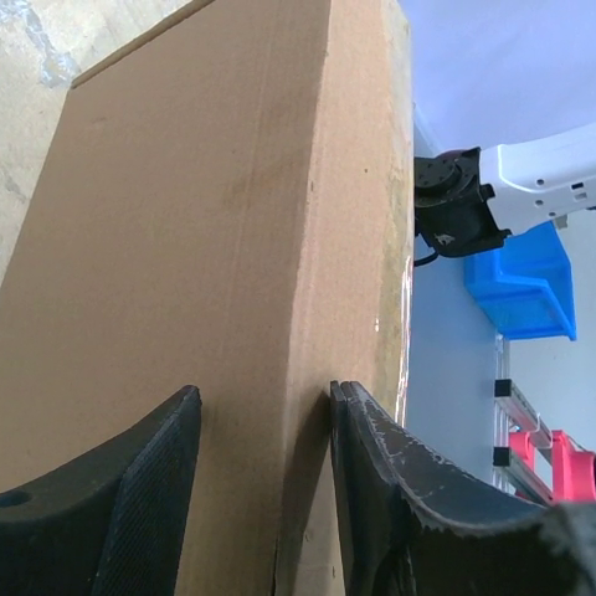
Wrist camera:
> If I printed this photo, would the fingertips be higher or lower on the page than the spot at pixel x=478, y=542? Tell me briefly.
In the photo, the fingertips appear higher than the spot at pixel x=478, y=542.
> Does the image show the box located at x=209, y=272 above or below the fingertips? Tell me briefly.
The box located at x=209, y=272 appears above the fingertips in the image.
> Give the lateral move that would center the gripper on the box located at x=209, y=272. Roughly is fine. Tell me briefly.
2 centimeters to the left, roughly.
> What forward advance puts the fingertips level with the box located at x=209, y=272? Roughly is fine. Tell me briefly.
4 centimeters ahead.
